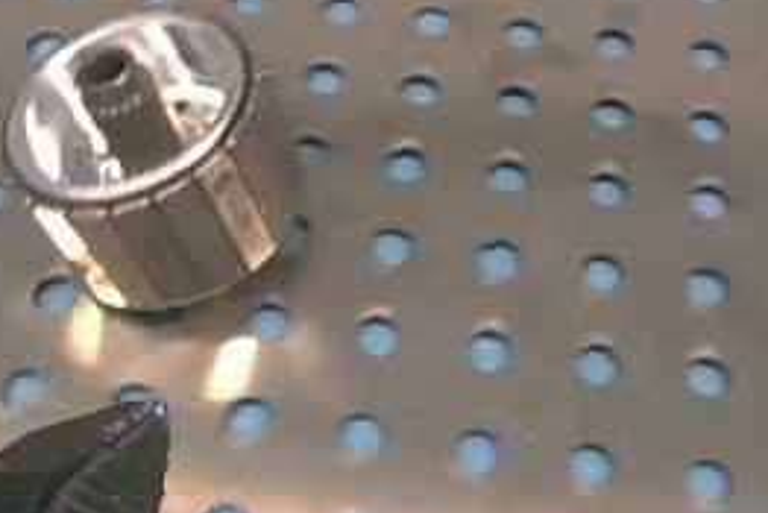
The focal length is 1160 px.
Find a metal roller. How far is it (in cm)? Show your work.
Pixel: (150, 159)
Endpoints: (91, 31), (227, 287)
Size in pixels = √((227 − 91)² + (287 − 31)²) = 290 px
Actual size ≈ 4.0 cm
Depth = focal length × actual size ÷ size in pixels = 1160 × 4.0 ÷ 290 = 16.0 cm
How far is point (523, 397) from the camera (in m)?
0.165
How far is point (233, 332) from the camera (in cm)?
16.8
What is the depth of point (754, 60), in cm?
19.9
